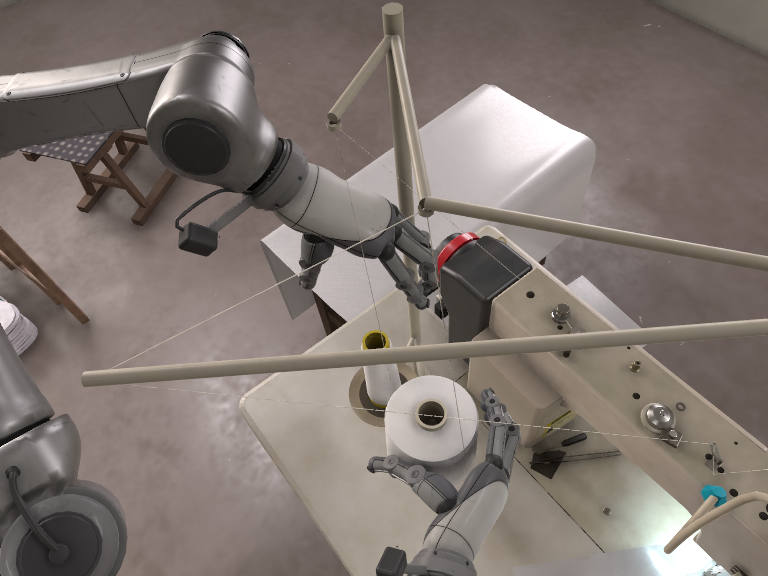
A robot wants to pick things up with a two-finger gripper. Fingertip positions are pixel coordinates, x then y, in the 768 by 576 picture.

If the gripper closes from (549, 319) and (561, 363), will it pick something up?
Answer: No

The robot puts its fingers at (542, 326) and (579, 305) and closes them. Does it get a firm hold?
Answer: Yes

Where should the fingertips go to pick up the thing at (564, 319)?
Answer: [[544, 311], [577, 320]]

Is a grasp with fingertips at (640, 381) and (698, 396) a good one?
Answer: No

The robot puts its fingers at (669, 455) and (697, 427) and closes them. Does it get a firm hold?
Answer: No

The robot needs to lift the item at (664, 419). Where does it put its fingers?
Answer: [[649, 437], [677, 409]]

